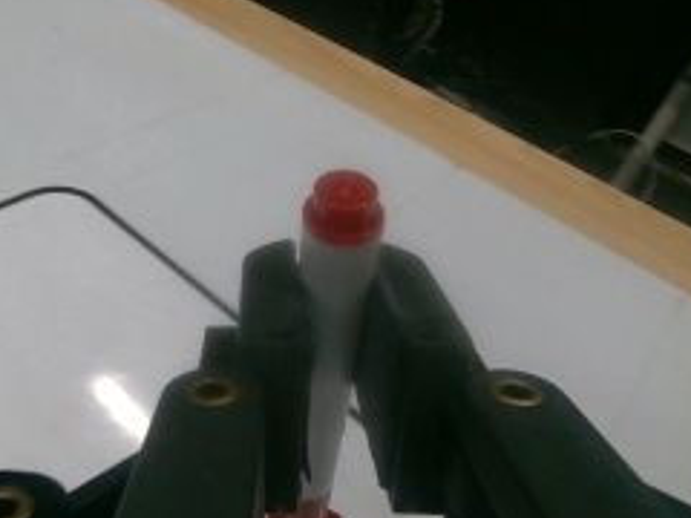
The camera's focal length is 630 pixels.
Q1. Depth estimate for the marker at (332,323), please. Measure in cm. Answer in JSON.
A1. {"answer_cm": 9.4}

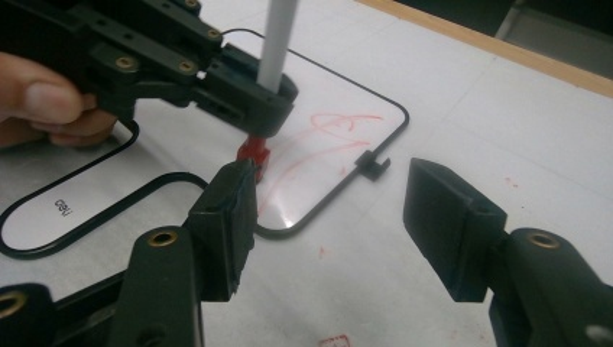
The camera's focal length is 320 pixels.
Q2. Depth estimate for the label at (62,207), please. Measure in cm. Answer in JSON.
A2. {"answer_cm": 17.0}

